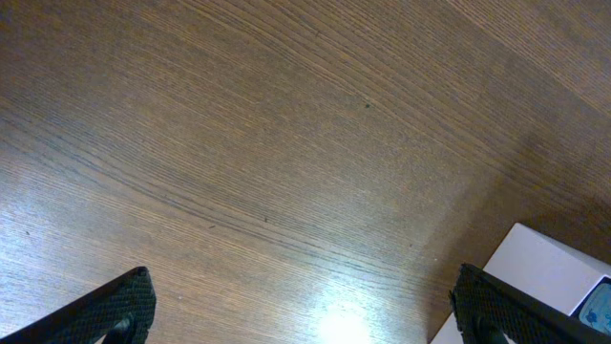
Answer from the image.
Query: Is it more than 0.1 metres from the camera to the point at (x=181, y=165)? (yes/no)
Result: Yes.
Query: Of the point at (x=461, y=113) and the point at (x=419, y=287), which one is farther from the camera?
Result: That's the point at (x=419, y=287).
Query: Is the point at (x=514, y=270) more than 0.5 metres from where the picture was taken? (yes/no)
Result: No.
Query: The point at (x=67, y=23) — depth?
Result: Approximately 0.227 metres.
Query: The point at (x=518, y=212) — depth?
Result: Close to 0.341 metres.
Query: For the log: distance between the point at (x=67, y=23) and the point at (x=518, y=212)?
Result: ~0.455 metres
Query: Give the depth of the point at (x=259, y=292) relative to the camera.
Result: 0.324 metres, roughly.
